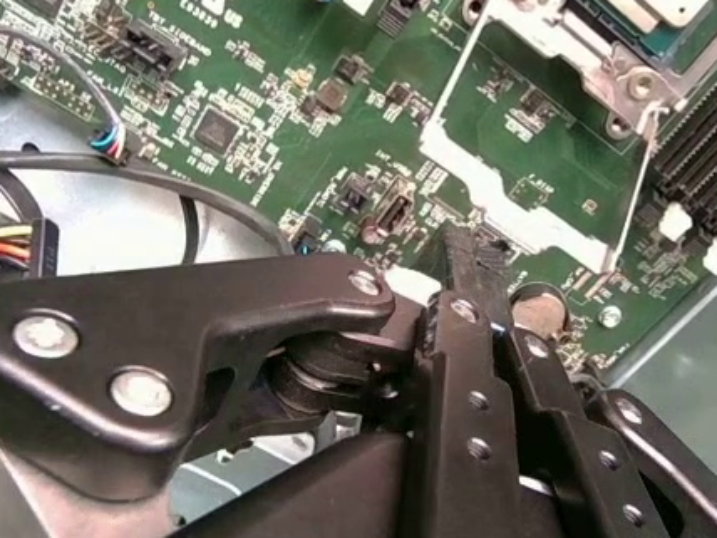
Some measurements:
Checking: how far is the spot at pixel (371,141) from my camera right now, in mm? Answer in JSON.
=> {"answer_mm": 210}
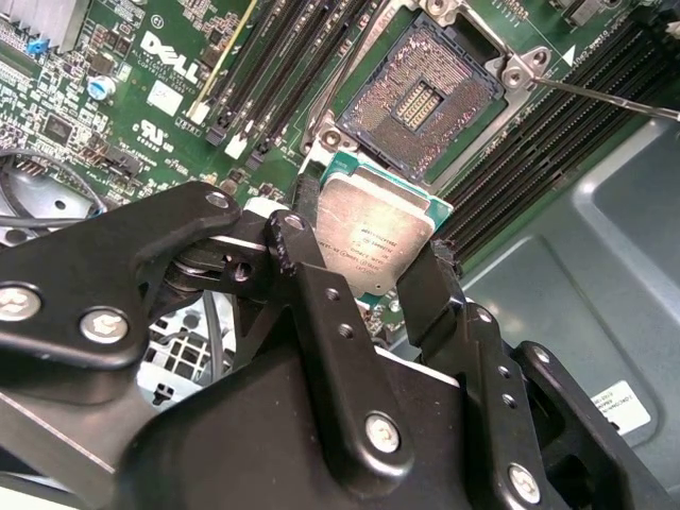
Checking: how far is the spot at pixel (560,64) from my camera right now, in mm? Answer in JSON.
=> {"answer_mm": 183}
